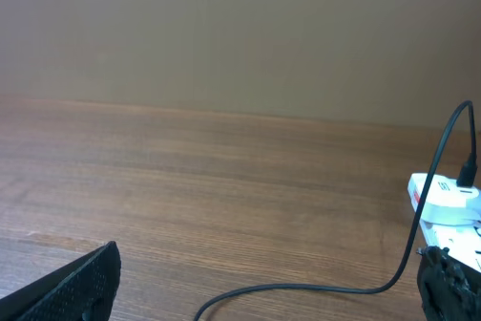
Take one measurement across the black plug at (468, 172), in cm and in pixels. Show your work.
Real span ≈ 3.6 cm
Edges: (462, 187), (476, 155)
Span in pixels = sqrt((476 - 462)^2 + (187 - 155)^2) = 35 px
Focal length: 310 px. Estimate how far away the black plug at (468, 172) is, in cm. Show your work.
Depth = focal length * real span / span in pixels = 310 * 3.6 / 35 = 31.9 cm
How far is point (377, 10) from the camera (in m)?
0.51
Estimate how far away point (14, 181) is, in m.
0.41
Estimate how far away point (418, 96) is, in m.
0.57
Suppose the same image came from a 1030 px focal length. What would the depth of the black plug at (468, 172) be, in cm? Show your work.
Depth = focal length * real span / span in pixels = 1030 * 3.6 / 35 = 105.9 cm
